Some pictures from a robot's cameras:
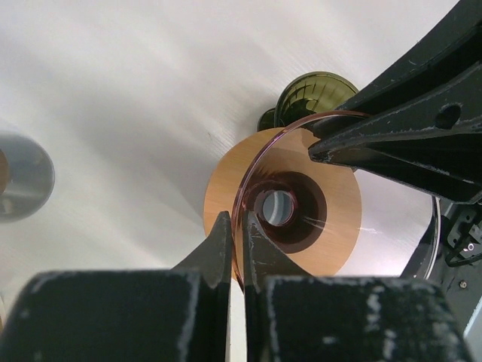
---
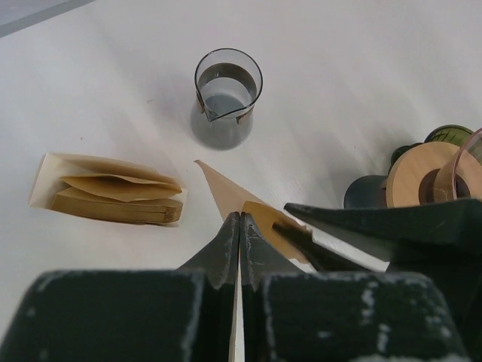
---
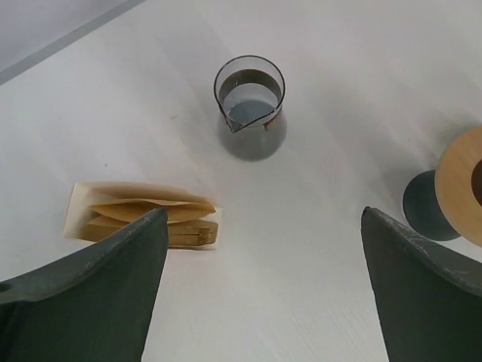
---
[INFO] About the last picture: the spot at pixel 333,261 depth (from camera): 0.468 meters
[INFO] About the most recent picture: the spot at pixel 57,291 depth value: 0.076 meters
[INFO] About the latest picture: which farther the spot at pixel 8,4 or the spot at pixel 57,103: The spot at pixel 57,103
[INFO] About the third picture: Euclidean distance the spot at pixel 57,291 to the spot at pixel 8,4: 0.495 meters
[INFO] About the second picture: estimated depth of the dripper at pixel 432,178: 0.309 meters
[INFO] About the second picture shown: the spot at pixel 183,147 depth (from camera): 0.421 meters
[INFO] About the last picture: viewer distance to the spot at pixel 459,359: 0.073 meters
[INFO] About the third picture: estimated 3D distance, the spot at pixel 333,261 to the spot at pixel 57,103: 0.420 meters
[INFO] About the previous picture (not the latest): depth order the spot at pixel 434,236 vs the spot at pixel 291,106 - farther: The spot at pixel 291,106
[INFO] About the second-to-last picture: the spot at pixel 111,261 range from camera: 0.387 meters
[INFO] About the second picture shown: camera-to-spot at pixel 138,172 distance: 0.328 meters
